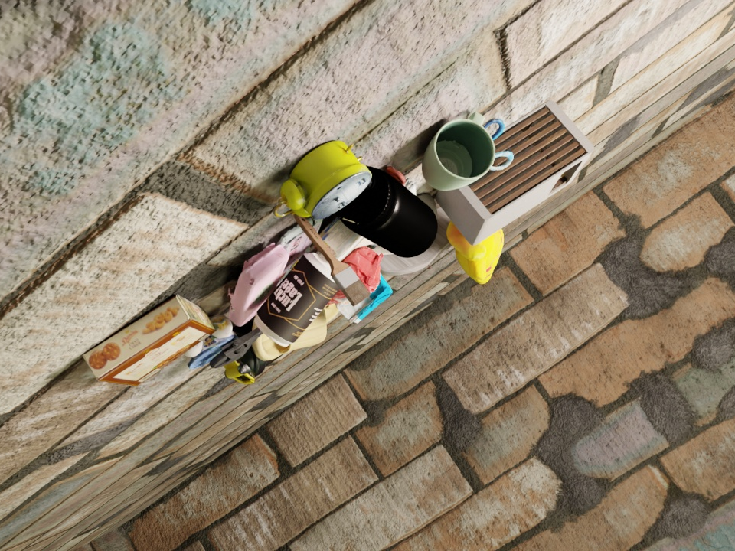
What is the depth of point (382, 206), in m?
0.886
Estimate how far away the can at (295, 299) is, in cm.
100.3
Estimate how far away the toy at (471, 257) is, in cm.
132.5
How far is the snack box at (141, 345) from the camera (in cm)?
95.0
